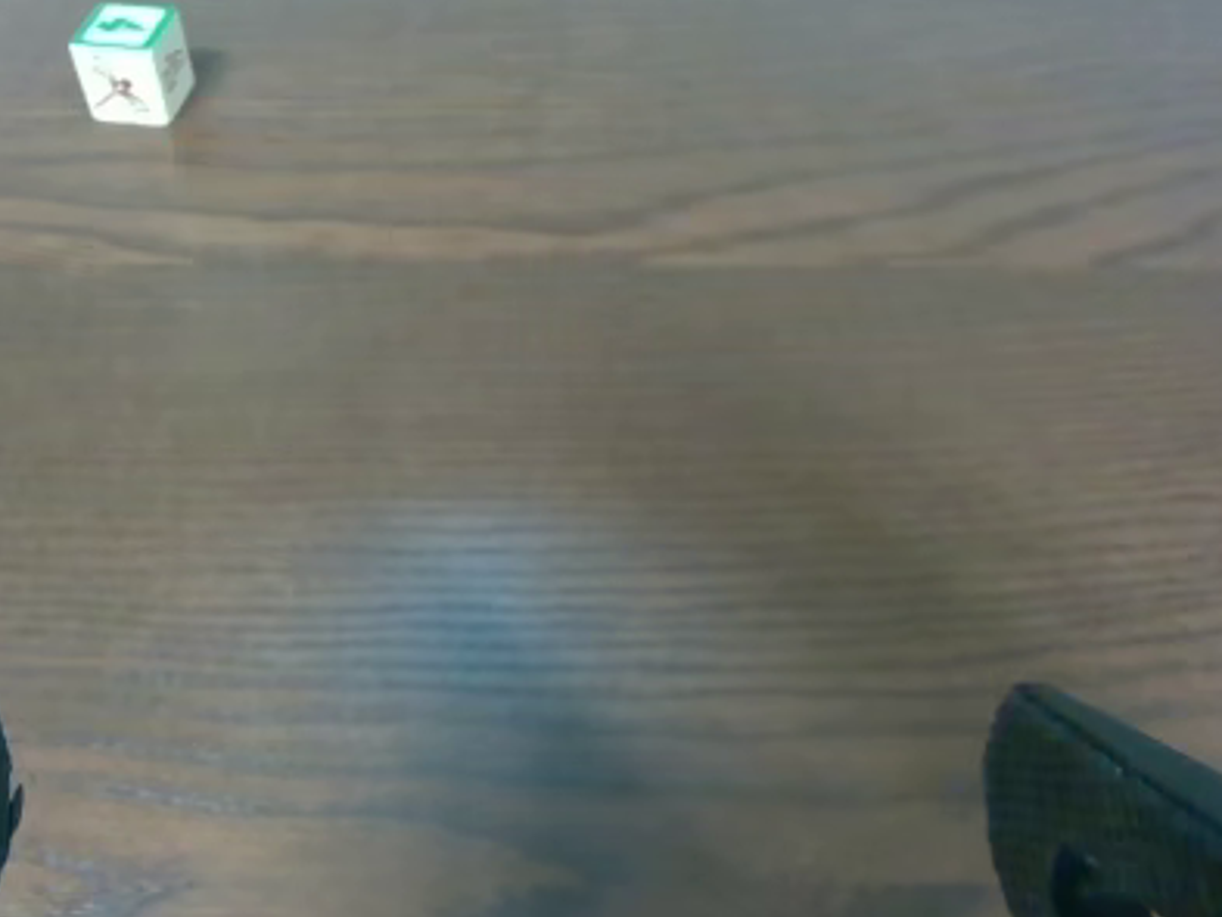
Pushing it toward the image centre, which direction does the block at pixel (129,48) go: right or left?
1) left
2) right
2)
Which way, left or right, should you tell someone standing in front of the camera and facing it to turn so the block at pixel (129,48) is straight ahead?
1) left
2) right
2)
